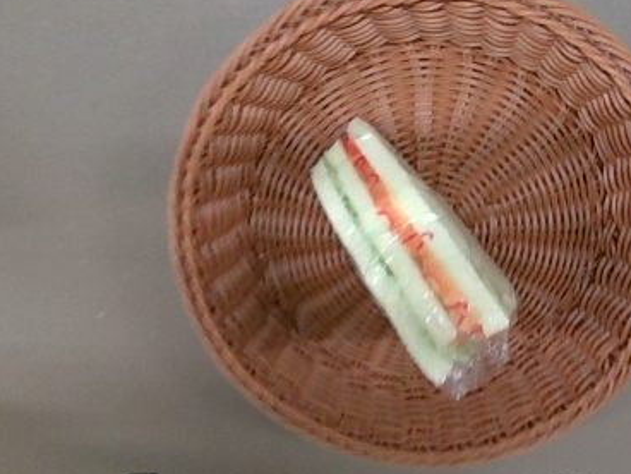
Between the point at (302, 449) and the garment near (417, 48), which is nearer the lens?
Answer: no garment in this image
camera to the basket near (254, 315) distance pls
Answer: 0.43 m
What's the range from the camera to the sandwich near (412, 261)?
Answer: 0.33 m
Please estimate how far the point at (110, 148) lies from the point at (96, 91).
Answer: 0.03 m
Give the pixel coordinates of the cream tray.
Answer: not in view
